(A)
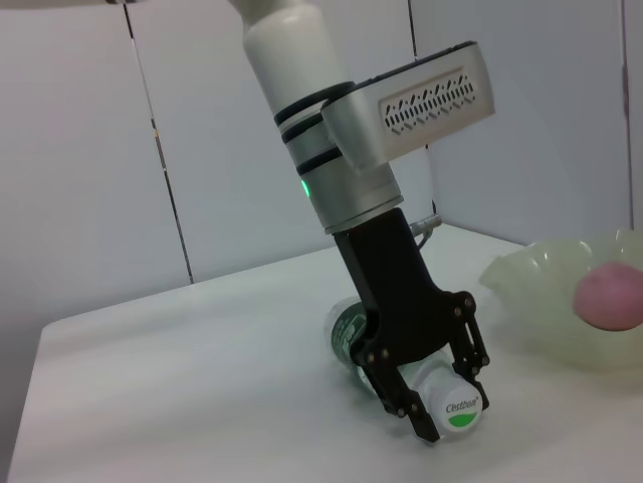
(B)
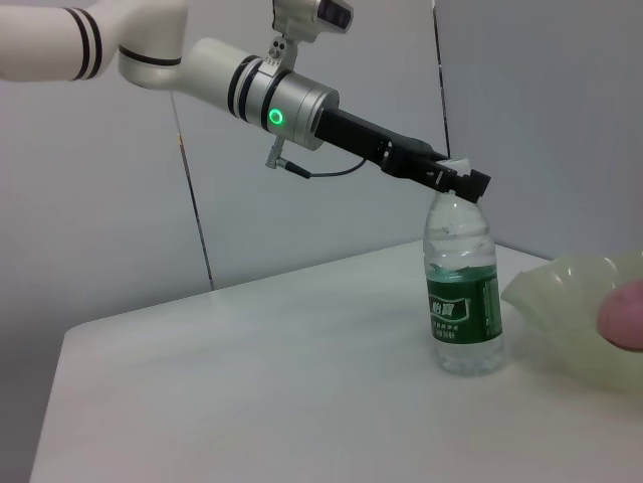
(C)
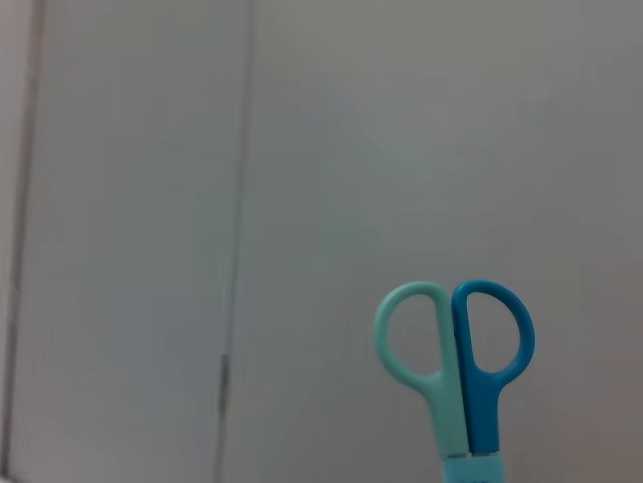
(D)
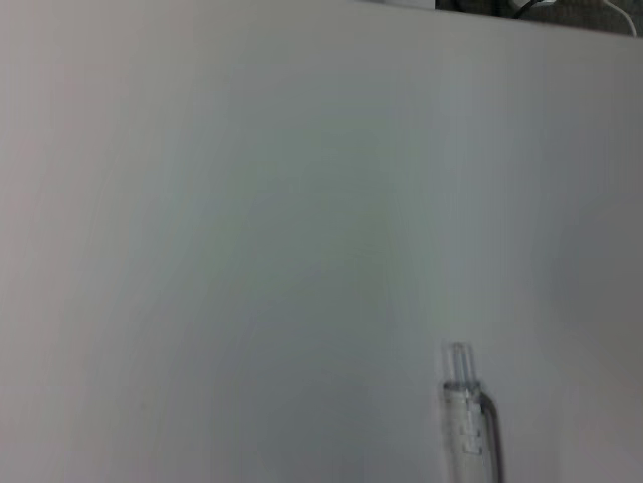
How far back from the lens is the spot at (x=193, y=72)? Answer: 0.191 m
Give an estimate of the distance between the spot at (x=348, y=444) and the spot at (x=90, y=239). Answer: 0.102 m
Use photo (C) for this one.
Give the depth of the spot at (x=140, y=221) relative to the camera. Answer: 0.550 m
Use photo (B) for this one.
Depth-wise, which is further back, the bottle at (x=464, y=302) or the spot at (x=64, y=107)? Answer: the spot at (x=64, y=107)
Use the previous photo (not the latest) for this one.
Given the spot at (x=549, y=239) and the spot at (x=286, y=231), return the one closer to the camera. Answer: the spot at (x=549, y=239)
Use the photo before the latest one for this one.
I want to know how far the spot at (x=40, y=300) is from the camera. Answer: 0.670 m
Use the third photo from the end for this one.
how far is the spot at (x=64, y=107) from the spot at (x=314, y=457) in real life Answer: 0.560 m
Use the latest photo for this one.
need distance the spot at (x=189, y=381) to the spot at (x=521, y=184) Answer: 0.131 m
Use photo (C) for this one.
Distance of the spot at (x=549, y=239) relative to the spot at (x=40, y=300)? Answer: 0.547 m
